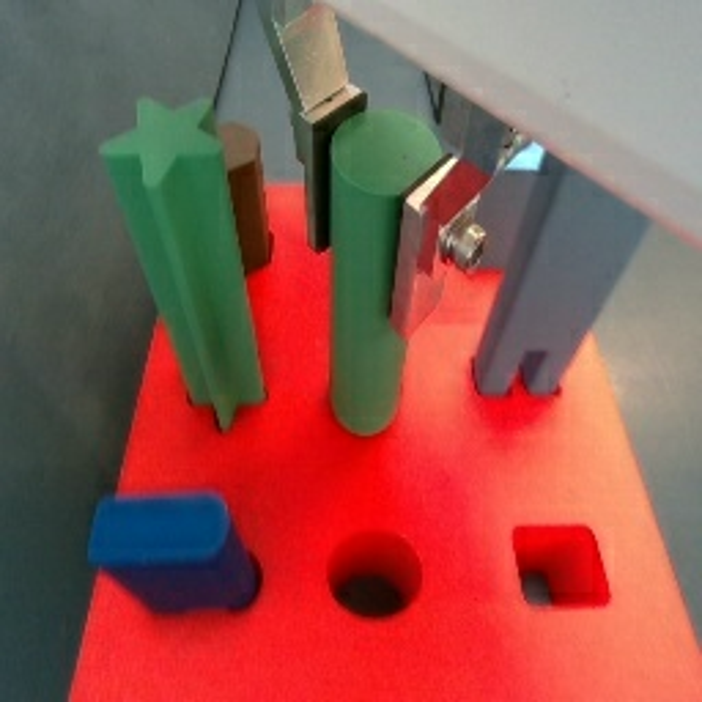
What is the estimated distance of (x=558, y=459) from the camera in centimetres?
19.3

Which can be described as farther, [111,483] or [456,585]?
[111,483]

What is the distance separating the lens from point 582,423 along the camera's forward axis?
20.2 centimetres

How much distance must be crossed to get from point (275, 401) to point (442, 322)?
93mm

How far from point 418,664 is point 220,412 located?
4.30 inches

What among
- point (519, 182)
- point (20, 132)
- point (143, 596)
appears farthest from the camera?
point (20, 132)

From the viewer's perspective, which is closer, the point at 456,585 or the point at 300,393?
the point at 456,585

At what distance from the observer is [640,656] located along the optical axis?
0.157 meters

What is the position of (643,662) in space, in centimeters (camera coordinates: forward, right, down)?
(15.7, 11.1, 8.5)

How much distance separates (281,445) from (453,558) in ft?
0.267

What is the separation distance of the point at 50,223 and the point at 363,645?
0.233 meters

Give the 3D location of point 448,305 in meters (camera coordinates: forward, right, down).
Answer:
(0.233, 0.057, -0.020)

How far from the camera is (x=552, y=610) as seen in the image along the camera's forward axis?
0.538 ft

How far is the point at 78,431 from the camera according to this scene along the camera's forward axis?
0.218 m

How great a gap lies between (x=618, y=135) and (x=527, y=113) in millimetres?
13

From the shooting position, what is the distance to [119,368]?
24.6 centimetres

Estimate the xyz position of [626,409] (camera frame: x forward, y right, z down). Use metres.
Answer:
(0.265, 0.177, 0.026)

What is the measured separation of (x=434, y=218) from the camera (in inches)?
4.52

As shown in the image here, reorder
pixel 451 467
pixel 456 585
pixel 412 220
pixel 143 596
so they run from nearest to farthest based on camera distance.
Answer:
pixel 412 220, pixel 143 596, pixel 456 585, pixel 451 467

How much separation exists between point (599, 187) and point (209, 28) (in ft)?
1.347

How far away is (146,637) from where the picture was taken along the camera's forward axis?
157mm

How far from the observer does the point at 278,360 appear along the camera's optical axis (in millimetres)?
215

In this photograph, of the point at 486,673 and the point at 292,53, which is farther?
the point at 486,673
